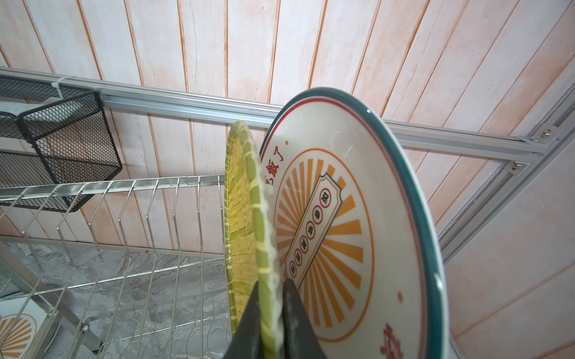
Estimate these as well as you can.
Of the spot at (382, 32) and the spot at (502, 156), the one nearer the lens is the spot at (382, 32).
Of the spot at (296, 151) and the spot at (314, 240), the one sitting further away is the spot at (296, 151).
The range from the camera to the spot at (470, 22) is 11.4 inches.
Relative to the camera, the spot at (182, 42) sits at a depth of 12.2 inches.
From the lens, the spot at (196, 337) is about 15.5 inches away.
A string stretched from the spot at (382, 32) to the spot at (314, 240) would measure 12.9 inches.
